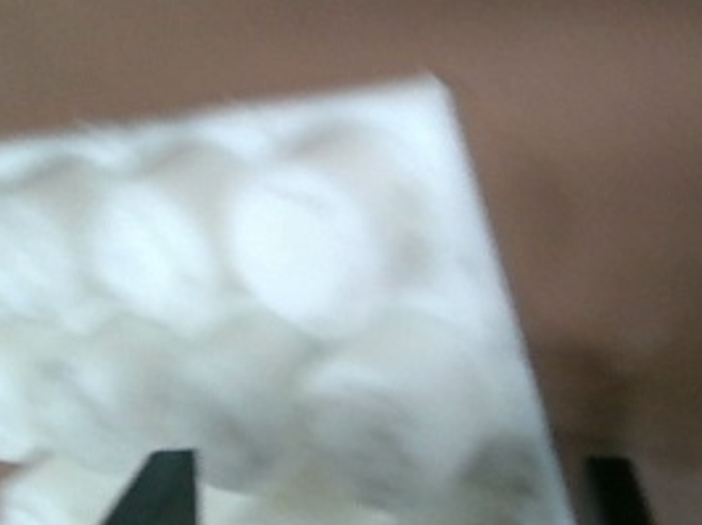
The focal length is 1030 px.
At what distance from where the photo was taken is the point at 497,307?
15.4cm

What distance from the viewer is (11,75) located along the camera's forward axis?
19.3 centimetres

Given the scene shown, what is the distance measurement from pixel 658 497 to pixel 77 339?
0.095 m

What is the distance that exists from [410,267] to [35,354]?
0.068m

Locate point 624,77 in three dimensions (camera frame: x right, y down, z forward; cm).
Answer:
(3.5, -2.4, 12.6)

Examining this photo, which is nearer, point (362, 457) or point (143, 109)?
point (362, 457)

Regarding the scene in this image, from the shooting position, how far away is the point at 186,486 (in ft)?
0.519

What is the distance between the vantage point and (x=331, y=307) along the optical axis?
0.482 ft

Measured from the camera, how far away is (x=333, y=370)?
5.68 inches

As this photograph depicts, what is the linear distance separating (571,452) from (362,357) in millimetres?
41

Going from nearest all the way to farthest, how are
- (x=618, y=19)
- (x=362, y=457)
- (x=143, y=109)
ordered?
(x=618, y=19) → (x=362, y=457) → (x=143, y=109)

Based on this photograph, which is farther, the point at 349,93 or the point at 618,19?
the point at 349,93

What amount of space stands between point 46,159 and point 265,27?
0.054 meters

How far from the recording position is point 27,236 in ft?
0.552

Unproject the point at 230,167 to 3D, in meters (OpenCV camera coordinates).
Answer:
(-0.018, -0.015, 0.161)

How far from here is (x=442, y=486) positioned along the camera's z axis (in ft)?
0.495

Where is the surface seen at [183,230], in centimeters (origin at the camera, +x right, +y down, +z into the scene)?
(-2.4, -0.5, 15.4)

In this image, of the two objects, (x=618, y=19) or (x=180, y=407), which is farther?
(x=180, y=407)

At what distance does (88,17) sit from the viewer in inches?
6.90

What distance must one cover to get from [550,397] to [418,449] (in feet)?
0.087

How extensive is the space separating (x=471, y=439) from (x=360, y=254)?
32 millimetres

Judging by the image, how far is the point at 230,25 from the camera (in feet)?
0.521

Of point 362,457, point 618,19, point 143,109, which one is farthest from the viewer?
point 143,109
